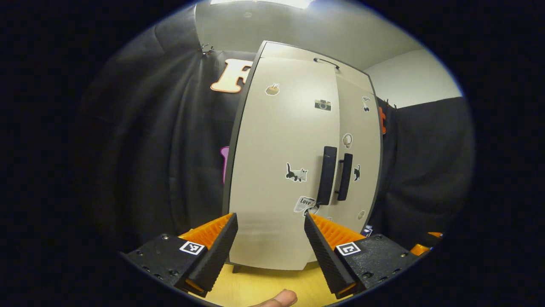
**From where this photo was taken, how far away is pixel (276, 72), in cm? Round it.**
The depth is 33 cm.

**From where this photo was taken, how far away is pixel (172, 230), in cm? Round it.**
The depth is 50 cm.

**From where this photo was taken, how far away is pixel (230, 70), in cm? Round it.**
The depth is 66 cm.

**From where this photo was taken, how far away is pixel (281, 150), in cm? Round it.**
The depth is 30 cm.

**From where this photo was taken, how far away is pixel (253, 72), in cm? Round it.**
The depth is 34 cm.

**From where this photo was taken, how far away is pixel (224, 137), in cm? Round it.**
The depth is 67 cm.

